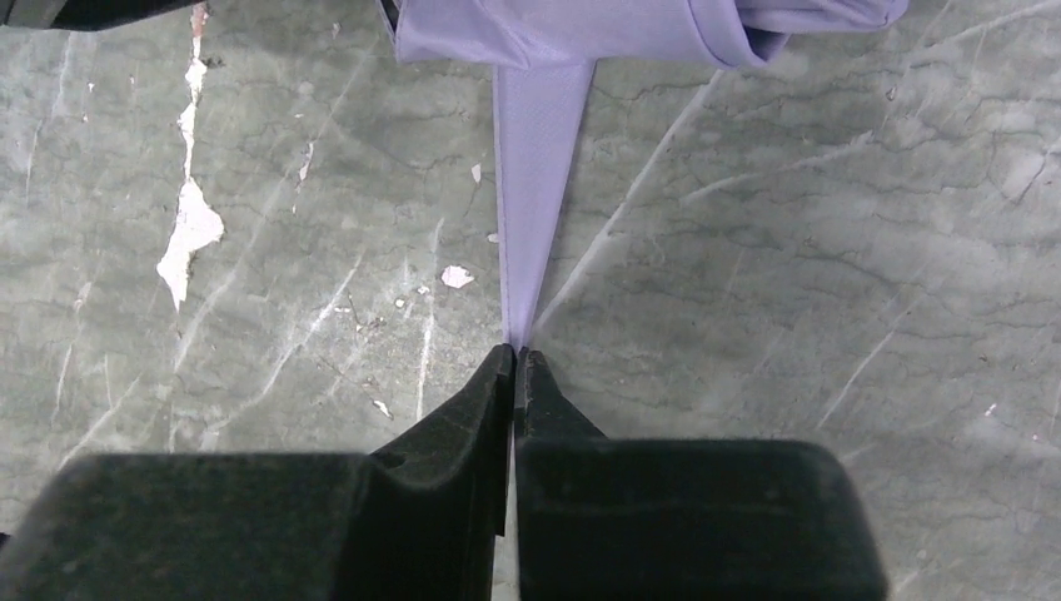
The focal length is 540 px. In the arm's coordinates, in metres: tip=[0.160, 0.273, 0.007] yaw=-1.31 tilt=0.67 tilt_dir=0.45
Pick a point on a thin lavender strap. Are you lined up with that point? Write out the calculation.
Thin lavender strap: at (538, 188)
Spot straight below the gripper: (522, 361)
Gap right in the image ≈ 0.005 m
Gap up in the image ≈ 0.047 m
Image right, in the arm's axes = (cos(yaw), sin(yaw)) = (cos(-1.31), sin(-1.31)) = (0.258, -0.966)
Image up, in the arm's axes = (-sin(yaw), cos(yaw)) = (0.966, 0.258)
Move = gap right · image right + gap up · image up = 0.005 · (0.258, -0.966) + 0.047 · (0.966, 0.258) = (0.047, 0.007) m
Goal = tip + move = (0.160, 0.273) + (0.047, 0.007) = (0.207, 0.280) m
Length of the move = √(0.047² + 0.007²) = 0.048 m
Lined up (within 0.02 m)? 0.048 ≥ 0.02, so no
